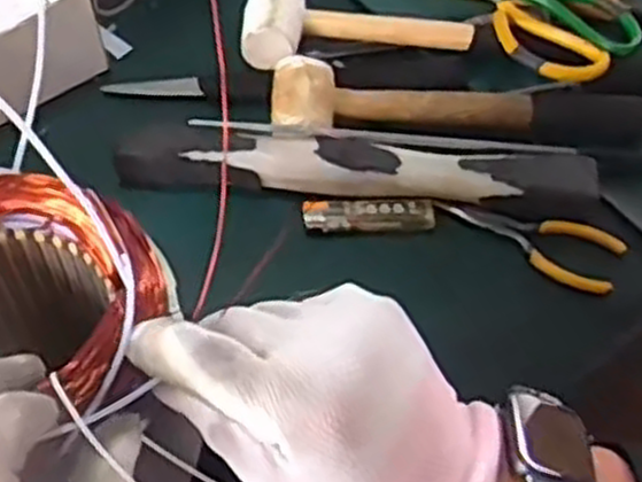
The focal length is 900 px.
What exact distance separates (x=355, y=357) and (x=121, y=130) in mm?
409

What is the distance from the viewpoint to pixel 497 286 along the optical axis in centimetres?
58.9

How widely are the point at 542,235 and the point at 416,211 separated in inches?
3.33

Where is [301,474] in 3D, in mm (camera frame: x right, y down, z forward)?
(-7, 82, 319)

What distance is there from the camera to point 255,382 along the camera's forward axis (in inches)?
12.14

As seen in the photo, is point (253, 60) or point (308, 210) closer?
point (308, 210)

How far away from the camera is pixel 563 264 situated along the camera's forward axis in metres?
0.581

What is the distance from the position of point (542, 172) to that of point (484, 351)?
0.123 m

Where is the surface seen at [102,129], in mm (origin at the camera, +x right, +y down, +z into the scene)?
(-165, -84, 671)

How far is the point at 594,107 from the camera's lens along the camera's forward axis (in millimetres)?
641

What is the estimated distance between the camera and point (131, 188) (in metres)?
0.632

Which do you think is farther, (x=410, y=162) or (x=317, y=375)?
(x=410, y=162)

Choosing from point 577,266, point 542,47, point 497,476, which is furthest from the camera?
point 542,47

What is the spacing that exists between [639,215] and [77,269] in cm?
37.8

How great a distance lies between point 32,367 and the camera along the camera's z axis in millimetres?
330

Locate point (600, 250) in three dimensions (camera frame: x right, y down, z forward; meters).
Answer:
(0.182, 0.006, 0.588)

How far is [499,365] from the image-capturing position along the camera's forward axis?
58.6 cm

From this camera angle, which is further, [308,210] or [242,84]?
[242,84]

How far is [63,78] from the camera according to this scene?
0.665 m

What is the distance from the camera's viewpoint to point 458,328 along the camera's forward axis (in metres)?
0.595

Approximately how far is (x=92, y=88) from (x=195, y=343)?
41.2cm

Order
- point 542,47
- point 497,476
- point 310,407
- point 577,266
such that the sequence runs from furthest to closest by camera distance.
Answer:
point 542,47 > point 577,266 > point 497,476 > point 310,407

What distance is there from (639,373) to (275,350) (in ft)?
2.187
